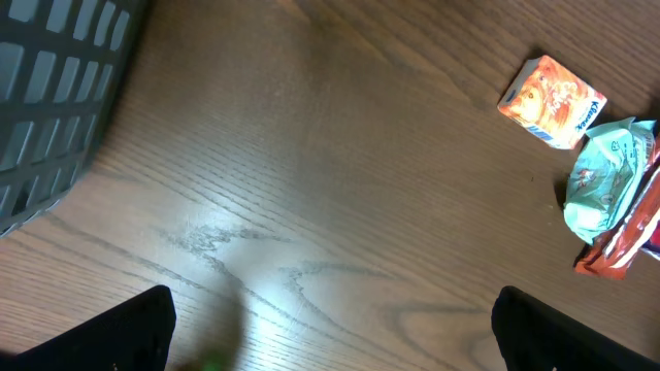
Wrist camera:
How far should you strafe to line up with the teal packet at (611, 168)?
25.6 centimeters to the right

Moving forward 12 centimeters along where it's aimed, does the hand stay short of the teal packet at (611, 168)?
Yes

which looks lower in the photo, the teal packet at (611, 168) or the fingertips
The fingertips

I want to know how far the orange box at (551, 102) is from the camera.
28.6 centimeters

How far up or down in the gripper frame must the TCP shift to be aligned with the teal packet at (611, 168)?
4.7 centimeters down

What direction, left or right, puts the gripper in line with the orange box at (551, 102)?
Right

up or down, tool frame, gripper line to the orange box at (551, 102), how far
1.1 centimeters up

